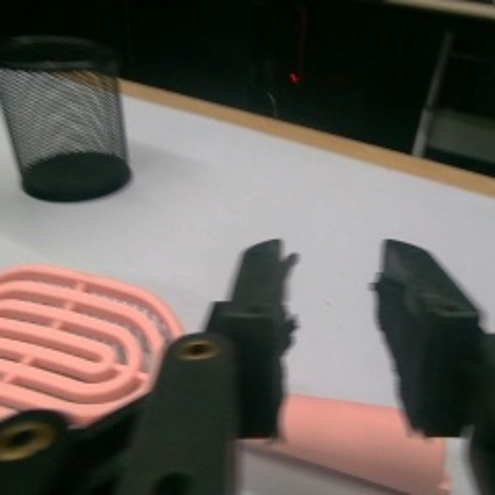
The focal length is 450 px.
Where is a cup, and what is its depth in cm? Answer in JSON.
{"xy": [52, 71], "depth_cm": 28.2}
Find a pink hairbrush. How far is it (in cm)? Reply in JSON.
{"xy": [52, 335], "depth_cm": 17.6}
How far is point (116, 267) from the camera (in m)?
0.28
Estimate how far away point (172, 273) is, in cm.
27.7
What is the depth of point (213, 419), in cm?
5.4
